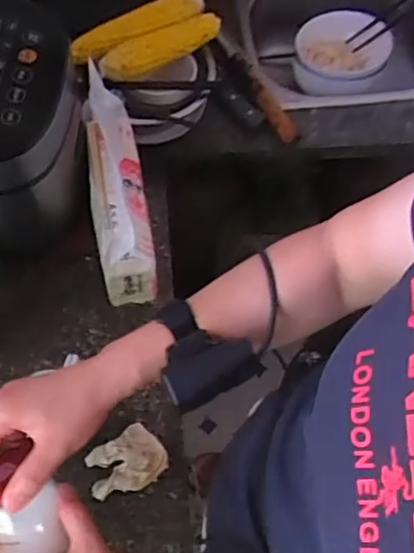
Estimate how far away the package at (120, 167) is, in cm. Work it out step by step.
Edge pixels: (92, 61), (130, 305)
Actual size ≈ 32.2 cm
Size in pixels = √((130 - 92)² + (305 - 61)²) = 247 px
Focal length ≈ 620 px
Distance = focal length × actual size / size in pixels = 620 × 32.2 / 247 = 80.8 cm
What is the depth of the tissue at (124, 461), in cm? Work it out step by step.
Edge pixels: (91, 494), (164, 447)
Actual size ≈ 10.3 cm
Size in pixels = √((164 - 91)² + (494 - 447)²) = 87 px
Distance = focal length × actual size / size in pixels = 620 × 10.3 / 87 = 73.4 cm
